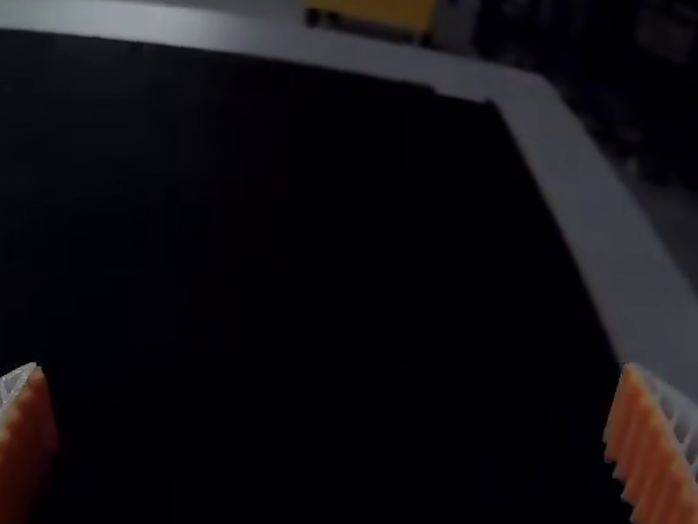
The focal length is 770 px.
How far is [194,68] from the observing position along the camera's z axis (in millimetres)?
818

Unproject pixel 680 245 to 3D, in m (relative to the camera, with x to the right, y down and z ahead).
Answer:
(1.426, -0.074, 2.978)

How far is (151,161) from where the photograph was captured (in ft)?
1.954

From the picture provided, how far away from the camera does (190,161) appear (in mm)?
610

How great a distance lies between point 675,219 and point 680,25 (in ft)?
3.455

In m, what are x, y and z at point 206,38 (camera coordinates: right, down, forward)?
(-0.187, -0.297, 0.959)

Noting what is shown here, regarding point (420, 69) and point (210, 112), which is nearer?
point (210, 112)

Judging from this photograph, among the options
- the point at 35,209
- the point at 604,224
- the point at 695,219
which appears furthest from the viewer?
the point at 695,219

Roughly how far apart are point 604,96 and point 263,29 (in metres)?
3.141

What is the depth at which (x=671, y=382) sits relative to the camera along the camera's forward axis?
0.493 m

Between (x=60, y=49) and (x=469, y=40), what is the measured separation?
159.35 inches

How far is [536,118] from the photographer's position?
0.943 meters

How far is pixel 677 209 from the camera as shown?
331.5cm

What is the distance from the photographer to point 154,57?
82.7cm

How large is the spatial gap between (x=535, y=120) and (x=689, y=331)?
437 mm

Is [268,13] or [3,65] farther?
[268,13]

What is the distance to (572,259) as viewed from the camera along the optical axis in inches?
23.93

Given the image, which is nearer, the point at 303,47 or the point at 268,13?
the point at 303,47

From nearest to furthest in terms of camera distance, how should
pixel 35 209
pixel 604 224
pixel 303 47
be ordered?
1. pixel 35 209
2. pixel 604 224
3. pixel 303 47

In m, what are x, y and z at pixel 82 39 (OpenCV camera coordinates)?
(-0.325, -0.275, 0.850)

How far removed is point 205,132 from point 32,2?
0.572 m

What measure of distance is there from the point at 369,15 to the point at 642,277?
3530mm

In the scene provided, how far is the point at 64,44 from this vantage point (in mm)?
825
